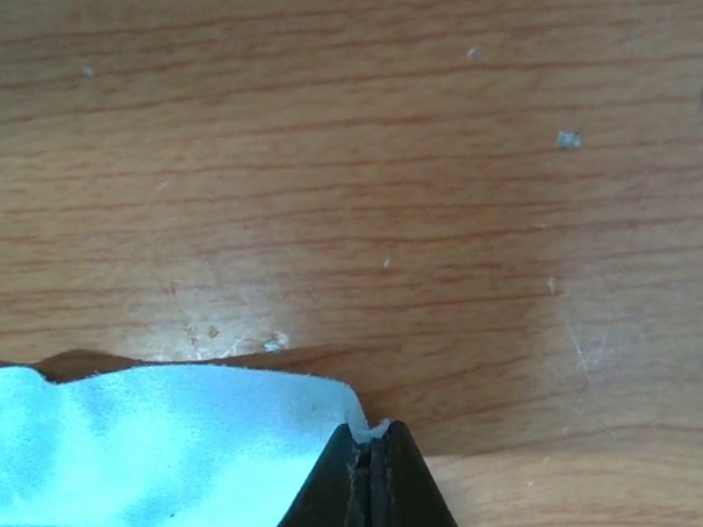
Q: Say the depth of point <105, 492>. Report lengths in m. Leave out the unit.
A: 0.110
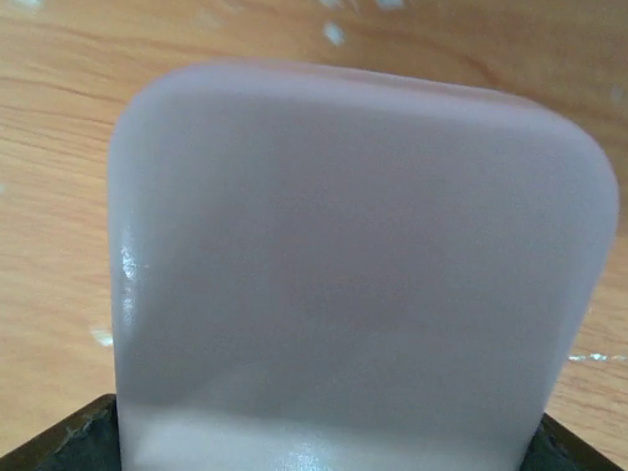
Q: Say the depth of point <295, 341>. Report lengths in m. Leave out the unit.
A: 0.073
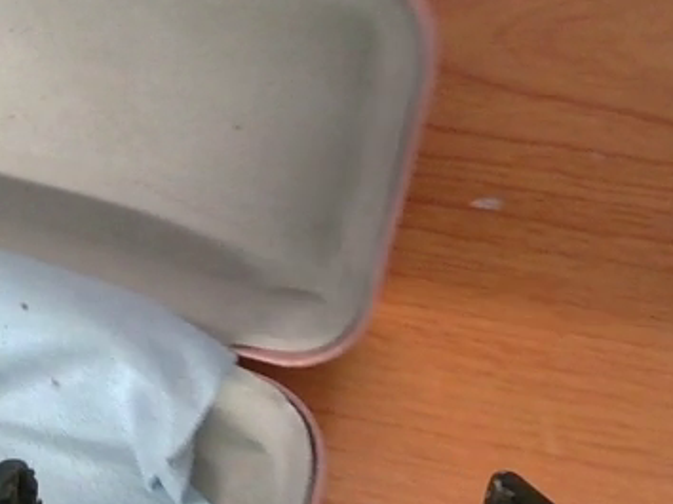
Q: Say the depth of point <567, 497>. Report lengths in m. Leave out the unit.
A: 0.143
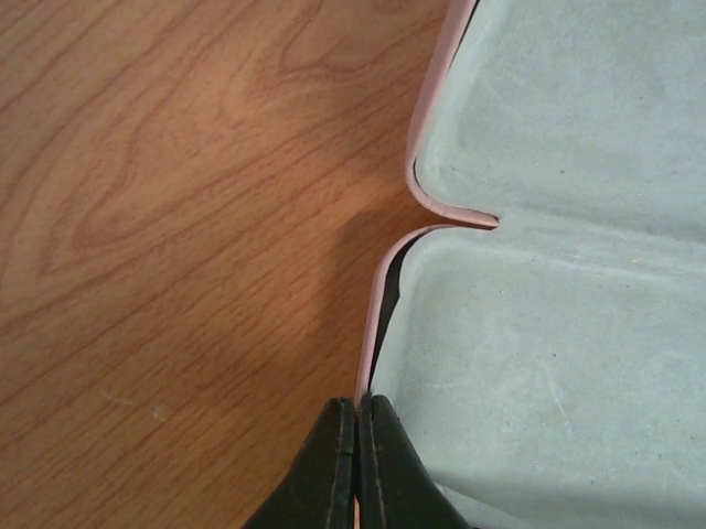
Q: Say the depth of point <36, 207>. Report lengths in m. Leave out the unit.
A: 0.100
